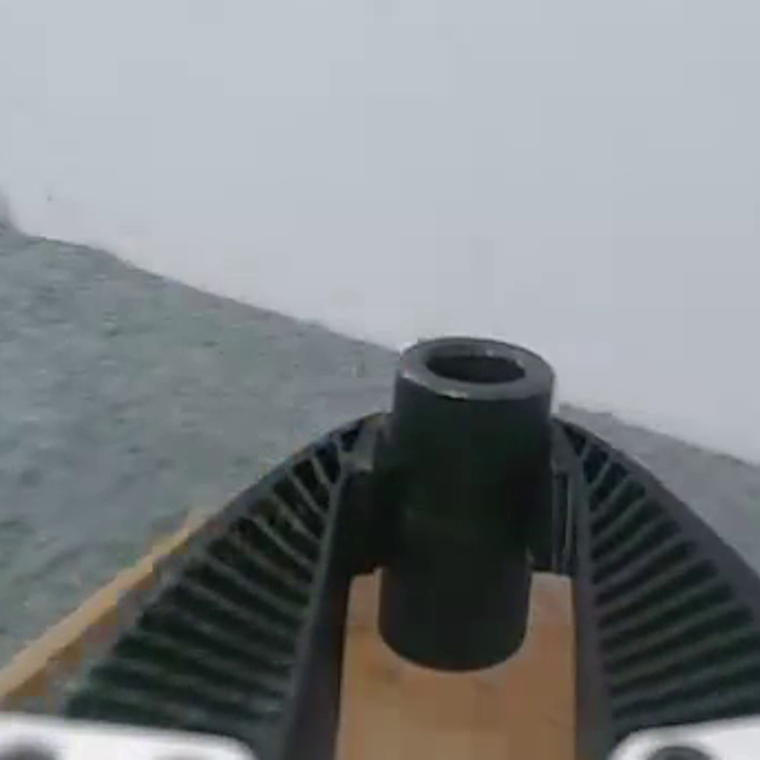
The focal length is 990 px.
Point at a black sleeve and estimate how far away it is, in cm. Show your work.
Position in the image: (465, 504)
Edge pixels: (378, 502), (548, 505)
Span in the image = √((548 - 378)² + (505 - 502)²) = 170 px
Physical span ≈ 1.9 cm
Depth = focal length · physical span / span in the image = 990 · 1.9 / 170 = 11.1 cm
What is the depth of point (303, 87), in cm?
36.7
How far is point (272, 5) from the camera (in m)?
0.36
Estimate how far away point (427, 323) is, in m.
0.39
